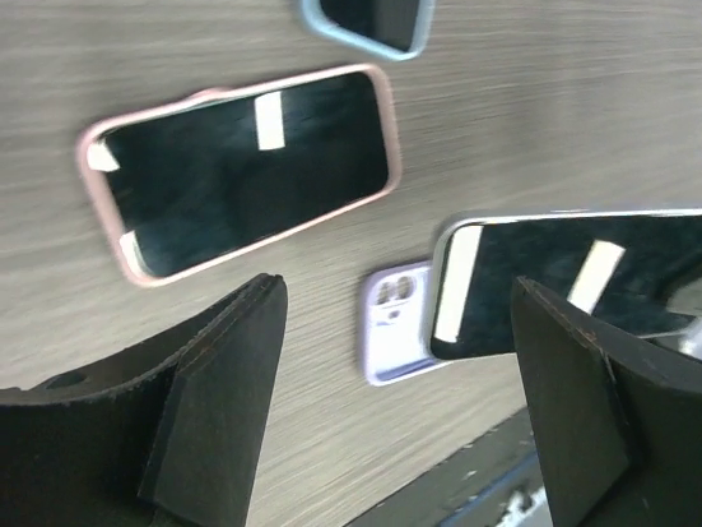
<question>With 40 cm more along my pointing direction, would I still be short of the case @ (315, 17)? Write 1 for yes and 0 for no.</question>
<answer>0</answer>
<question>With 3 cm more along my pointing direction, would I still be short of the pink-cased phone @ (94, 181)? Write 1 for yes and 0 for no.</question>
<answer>1</answer>
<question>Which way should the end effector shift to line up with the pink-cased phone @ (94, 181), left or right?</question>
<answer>left</answer>
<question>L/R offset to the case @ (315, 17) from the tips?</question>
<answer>4.1 cm to the left</answer>
